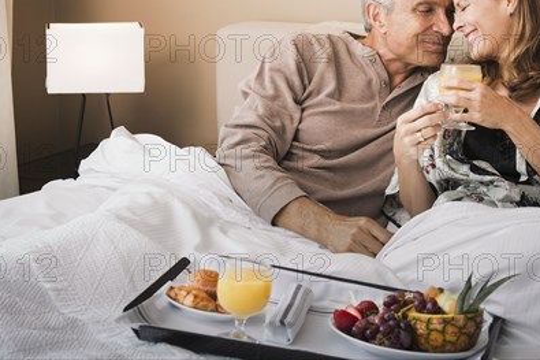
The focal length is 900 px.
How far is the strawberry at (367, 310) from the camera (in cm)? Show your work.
Opposite edges: (355, 312), (377, 304)
Physical size ≈ 3.8 cm
Size in the image = √((377 − 355)² + (312 − 304)²) = 23 px
Distance from the camera = focal length × physical size / size in the image = 900 × 3.8 / 23 = 148.7 cm
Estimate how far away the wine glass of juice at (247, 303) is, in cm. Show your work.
Opposite edges: (243, 262), (243, 340)
Physical size ≈ 12.6 cm
Size in the image = 340 − 262 = 78 px
Distance from the camera = focal length × physical size / size in the image = 900 × 12.6 / 78 = 145.4 cm
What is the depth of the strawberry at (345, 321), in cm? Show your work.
Opposite edges: (332, 313), (353, 326)
Physical size ≈ 4.0 cm
Size in the image = √((353 − 332)² + (326 − 313)²) = 25 px
Distance from the camera = focal length × physical size / size in the image = 900 × 4.0 / 25 = 144.0 cm
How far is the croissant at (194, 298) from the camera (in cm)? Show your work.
Opposite edges: (166, 293), (221, 308)
Physical size ≈ 9.8 cm
Size in the image = √((221 − 166)² + (308 − 293)²) = 57 px
Distance from the camera = focal length × physical size / size in the image = 900 × 9.8 / 57 = 154.7 cm
